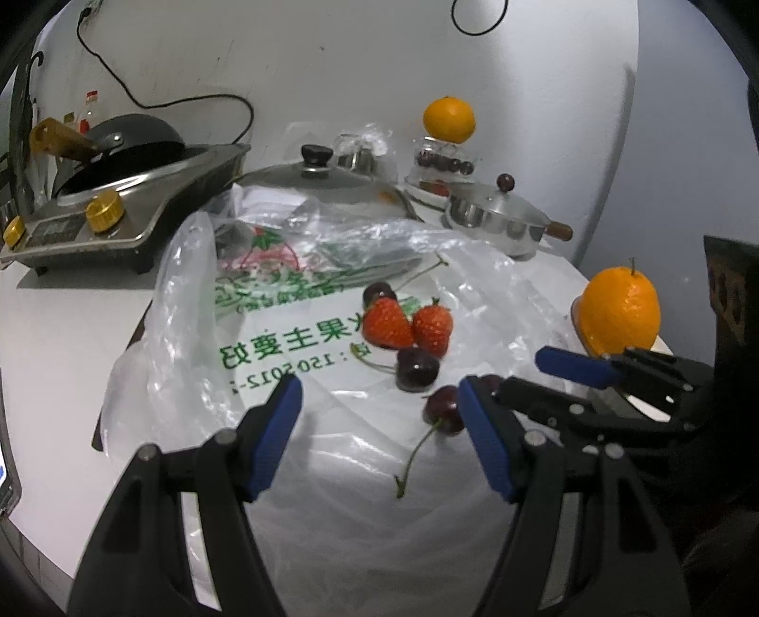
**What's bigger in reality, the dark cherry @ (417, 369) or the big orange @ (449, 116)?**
The big orange

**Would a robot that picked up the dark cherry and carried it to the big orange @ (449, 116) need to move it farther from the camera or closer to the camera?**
Farther

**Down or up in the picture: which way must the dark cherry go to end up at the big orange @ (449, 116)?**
Up

